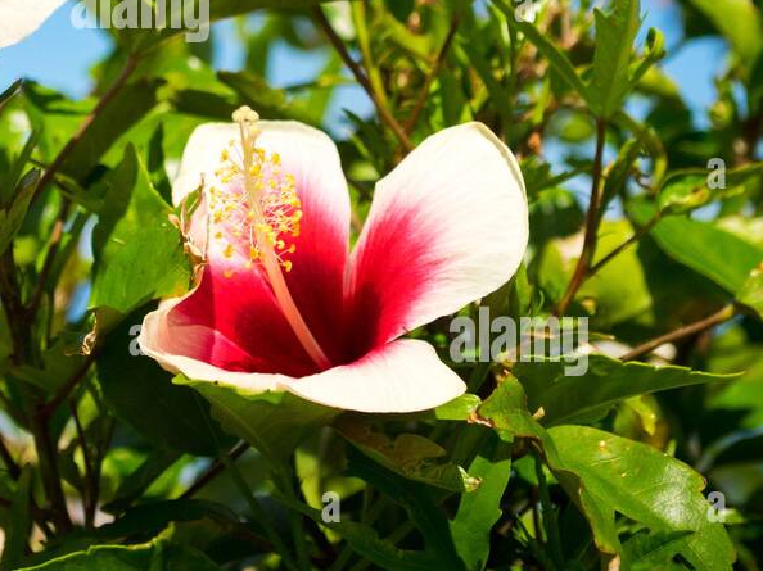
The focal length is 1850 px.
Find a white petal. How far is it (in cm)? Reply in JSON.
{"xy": [333, 385], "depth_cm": 38.1}
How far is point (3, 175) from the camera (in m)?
0.43
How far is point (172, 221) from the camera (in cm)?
41.4
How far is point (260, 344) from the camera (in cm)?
43.6
